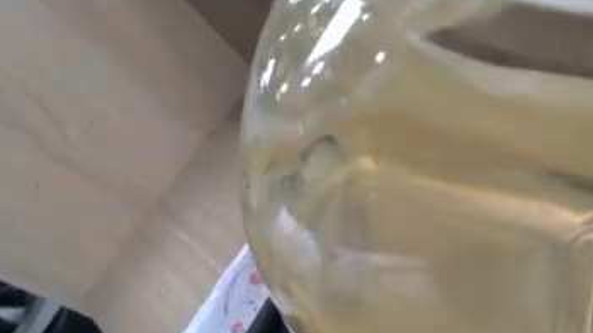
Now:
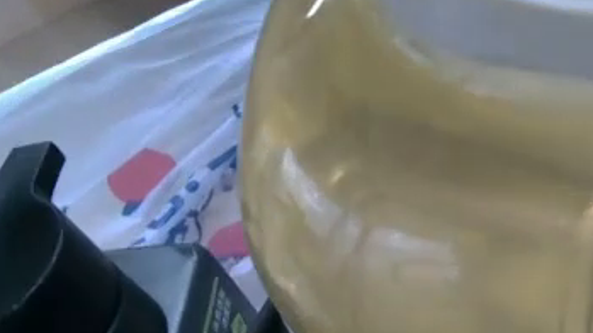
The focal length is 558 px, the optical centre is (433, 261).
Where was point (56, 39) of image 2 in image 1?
[213, 153]
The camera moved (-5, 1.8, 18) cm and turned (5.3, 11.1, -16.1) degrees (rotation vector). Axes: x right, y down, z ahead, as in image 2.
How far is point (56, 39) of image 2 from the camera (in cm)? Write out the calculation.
In image 1: (213, 153)
Lens distortion: small
With the camera's turn undone = (213, 153) rotated by (-5.3, -11.1, 16.1) degrees = (120, 121)
Disparity in y = 121 - 39 = 82 px
Pixels from centre = 121 - 261 = -140 px
Depth = (focal length · move down - pixels from centre · move ahead) / disparity = (558 · 1.8 - (-140) · 18) / 82 = (1004.4 - (-2520)) / 82 = 3524.4 / 82 = 43.0 cm
